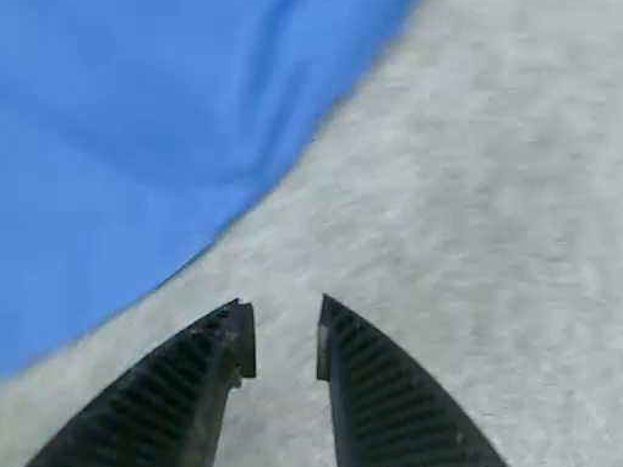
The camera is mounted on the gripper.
Need depth of the blue shirt located at column 86, row 117 from the camera. (in cm)
Approx. 19.8 centimeters
Need depth of the spot at pixel column 528, row 227 from the camera. (in cm)
Approx. 28.0 centimeters
Need depth of the spot at pixel column 264, row 150 from the camera. (in cm)
Approx. 22.3 centimeters
Need depth of the spot at pixel column 426, row 295 from the camera. (in cm)
Approx. 27.4 centimeters
Need depth of the spot at pixel column 246, row 320 from the camera. (in cm)
Approx. 12.8 centimeters
